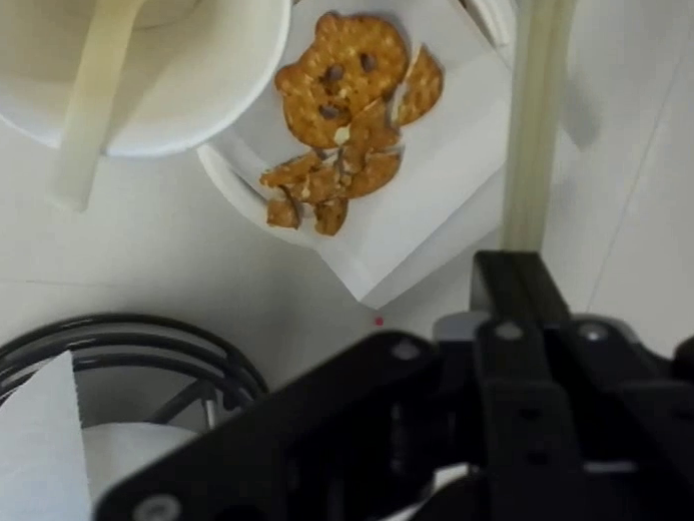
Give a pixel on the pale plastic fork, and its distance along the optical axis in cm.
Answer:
[539, 62], 15.4 cm

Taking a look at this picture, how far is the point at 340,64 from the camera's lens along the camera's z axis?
297 millimetres

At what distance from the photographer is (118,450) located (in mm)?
310

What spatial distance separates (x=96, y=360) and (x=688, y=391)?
0.28 meters

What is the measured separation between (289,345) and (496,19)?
18.8 cm

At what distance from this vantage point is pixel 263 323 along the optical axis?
1.215 feet

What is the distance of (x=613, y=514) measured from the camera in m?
0.09

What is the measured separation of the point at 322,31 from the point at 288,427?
0.724ft

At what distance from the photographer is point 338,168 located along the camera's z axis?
0.32m

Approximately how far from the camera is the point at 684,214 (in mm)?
411

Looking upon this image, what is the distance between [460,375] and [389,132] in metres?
0.20

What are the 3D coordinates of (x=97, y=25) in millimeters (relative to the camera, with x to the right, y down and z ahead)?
(-75, -71, 221)

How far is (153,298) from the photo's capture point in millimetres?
348

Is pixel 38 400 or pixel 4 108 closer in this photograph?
pixel 4 108

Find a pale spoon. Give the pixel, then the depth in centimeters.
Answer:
[103,62], 21.2 centimeters

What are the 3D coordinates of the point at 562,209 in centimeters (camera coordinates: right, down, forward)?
(11.5, -2.7, 38.8)

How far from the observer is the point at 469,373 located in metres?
0.12

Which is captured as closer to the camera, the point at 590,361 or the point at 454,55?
the point at 590,361
